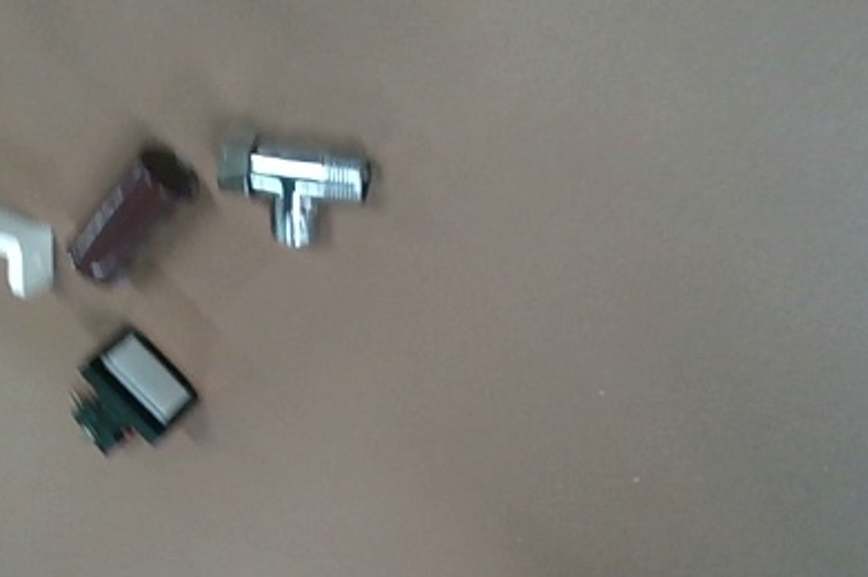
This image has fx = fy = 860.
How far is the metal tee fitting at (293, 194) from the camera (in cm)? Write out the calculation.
True size ≈ 5.0 cm
Opposite edges: (218, 181), (343, 204)
Size in the image = sqrt((343 - 218)^2 + (204 - 181)^2) = 127 px
Depth = focal length * true size / size in the image = 860 * 5.0 / 127 = 33.9 cm
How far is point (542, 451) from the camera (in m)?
0.365
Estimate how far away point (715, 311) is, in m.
0.315
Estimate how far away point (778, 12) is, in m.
0.268
